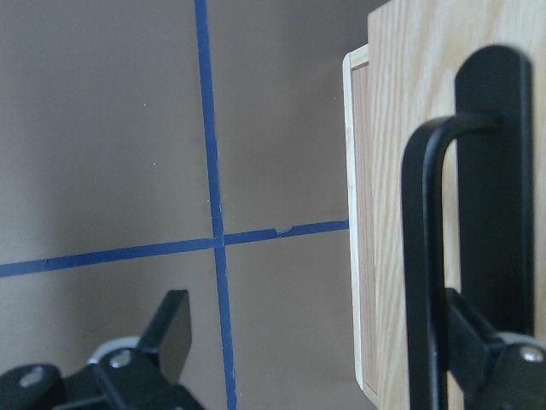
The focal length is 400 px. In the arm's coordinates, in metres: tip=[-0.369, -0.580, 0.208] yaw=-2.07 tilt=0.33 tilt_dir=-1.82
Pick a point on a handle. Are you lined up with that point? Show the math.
Handle: at (422, 257)
Going straight down, the gripper lands at: (224, 219)
Offset right in the picture ~ 0.027 m
Offset up in the picture ~ 0.024 m (measured in the arm's xy plane; from this camera angle, the point appears below the landing spot)
Picture right, in the arm's axes = (cos(yaw), sin(yaw)) = (cos(-2.07), sin(-2.07)) = (-0.479, -0.878)
Picture up, in the arm's axes = (-sin(yaw), cos(yaw)) = (0.878, -0.479)
Move = offset right * picture right + offset up * picture up = 0.027 * (-0.479, -0.878) + 0.024 * (0.878, -0.479) = (0.008, -0.035) m
Goal = tip + move = (-0.369, -0.580) + (0.008, -0.035) = (-0.361, -0.615) m
Length of the move = sqrt(0.008**2 + (-0.035)**2) = 0.036 m
Lined up (within 0.02 m)? 0.036 >= 0.02, so no
